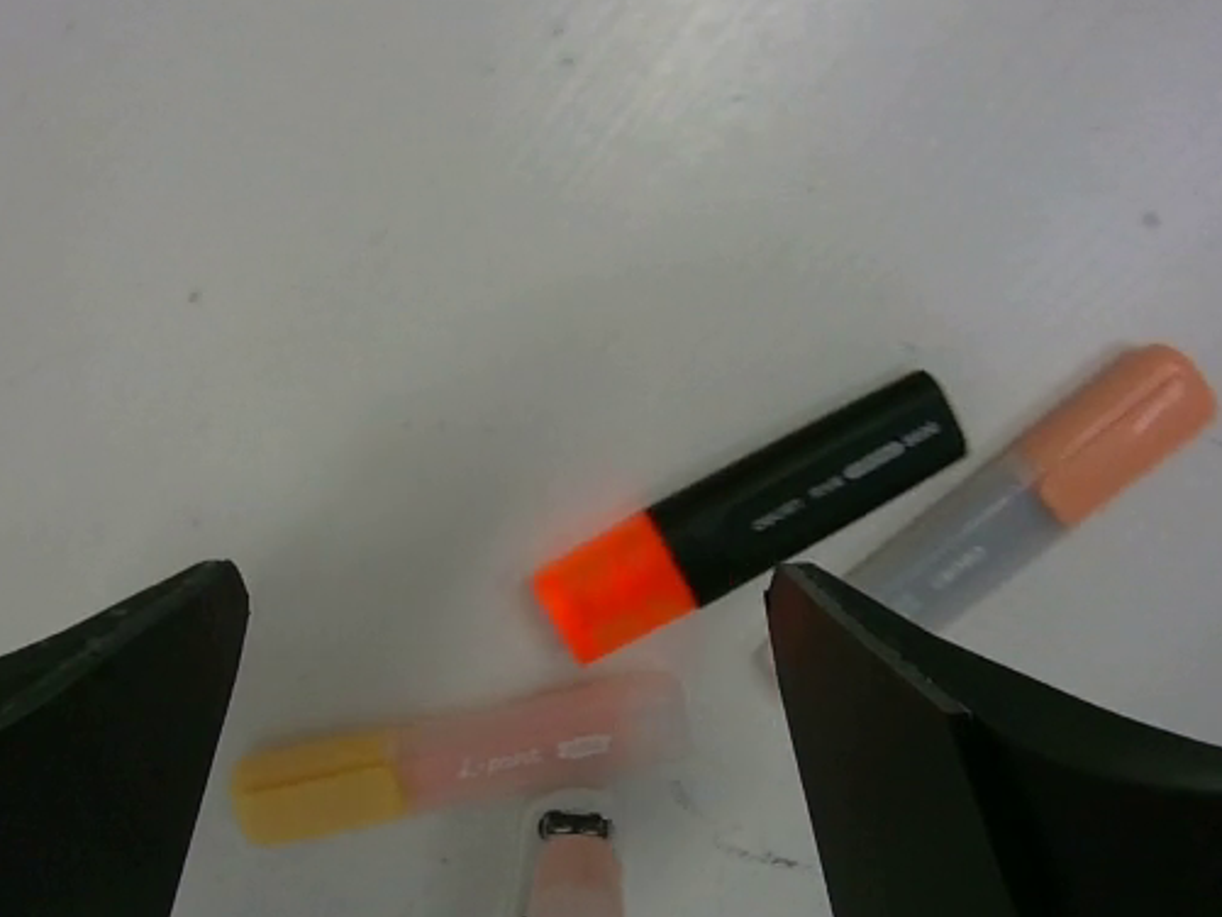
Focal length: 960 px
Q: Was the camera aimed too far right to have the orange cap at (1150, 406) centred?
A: No
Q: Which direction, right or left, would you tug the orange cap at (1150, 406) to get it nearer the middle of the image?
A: Left
